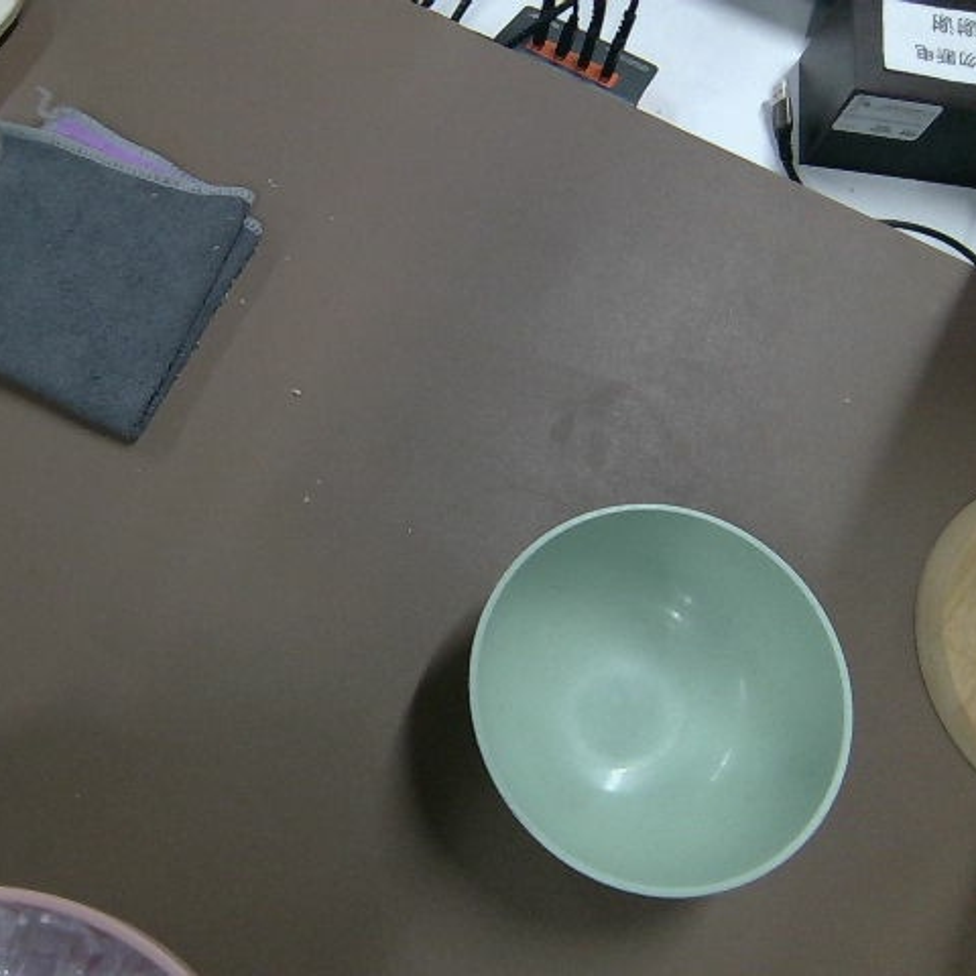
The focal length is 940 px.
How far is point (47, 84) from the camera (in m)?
0.46
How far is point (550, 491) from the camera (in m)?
0.41
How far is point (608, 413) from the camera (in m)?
0.42
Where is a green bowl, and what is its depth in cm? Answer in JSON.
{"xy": [659, 690], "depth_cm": 37.4}
